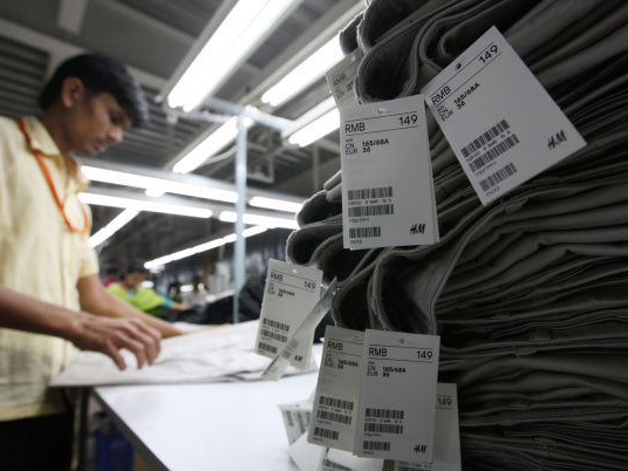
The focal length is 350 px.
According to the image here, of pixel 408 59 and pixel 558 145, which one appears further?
pixel 408 59

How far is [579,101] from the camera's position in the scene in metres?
0.25

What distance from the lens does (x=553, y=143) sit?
8.8 inches

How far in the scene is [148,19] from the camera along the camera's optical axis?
261 centimetres

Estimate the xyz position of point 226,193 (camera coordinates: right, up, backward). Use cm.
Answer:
(-64, 31, -263)

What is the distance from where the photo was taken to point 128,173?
2169 mm

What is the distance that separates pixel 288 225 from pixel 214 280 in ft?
3.35

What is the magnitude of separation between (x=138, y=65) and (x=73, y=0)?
0.67 metres

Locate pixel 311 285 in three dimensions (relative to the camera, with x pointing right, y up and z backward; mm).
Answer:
(-2, -59, -413)

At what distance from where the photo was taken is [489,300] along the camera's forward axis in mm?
331

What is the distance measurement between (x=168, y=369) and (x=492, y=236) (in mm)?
840

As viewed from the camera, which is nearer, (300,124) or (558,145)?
(558,145)

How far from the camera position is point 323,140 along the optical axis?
13.1 ft

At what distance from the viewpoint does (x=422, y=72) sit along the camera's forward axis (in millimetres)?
307

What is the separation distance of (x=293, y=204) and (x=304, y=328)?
9.15 feet

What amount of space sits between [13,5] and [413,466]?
137 inches

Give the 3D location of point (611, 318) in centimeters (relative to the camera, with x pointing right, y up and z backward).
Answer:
(24, -7, -27)

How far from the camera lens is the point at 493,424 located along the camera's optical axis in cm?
32

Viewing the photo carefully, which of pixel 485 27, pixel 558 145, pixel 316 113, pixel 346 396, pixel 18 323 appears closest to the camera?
pixel 558 145

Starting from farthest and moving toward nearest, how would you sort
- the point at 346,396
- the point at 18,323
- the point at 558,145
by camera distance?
the point at 18,323, the point at 346,396, the point at 558,145

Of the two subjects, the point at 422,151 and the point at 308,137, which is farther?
the point at 308,137

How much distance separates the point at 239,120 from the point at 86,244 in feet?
3.58

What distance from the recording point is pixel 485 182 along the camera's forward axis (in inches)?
10.1
